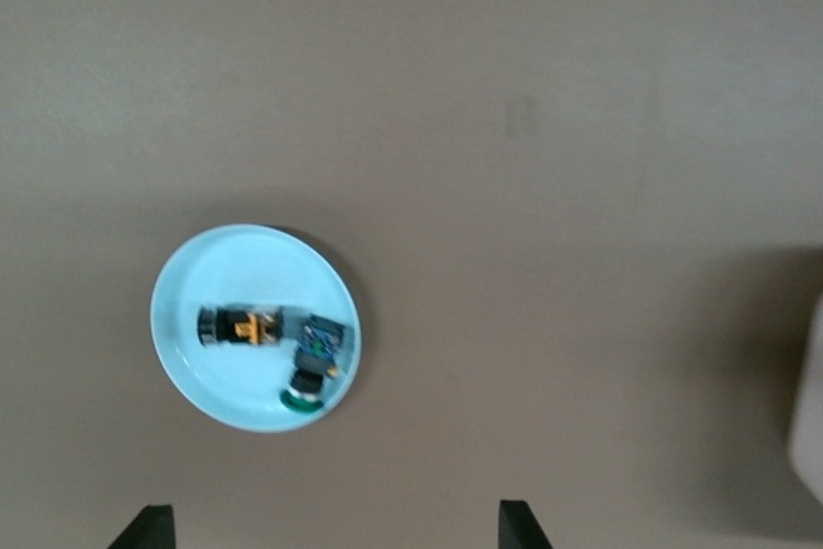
(1) Camera view: the light blue plate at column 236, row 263 left or right of the gripper?
Solution: left
(2) Range to the light blue plate? Measure in cm.
Solution: 46.6 centimetres
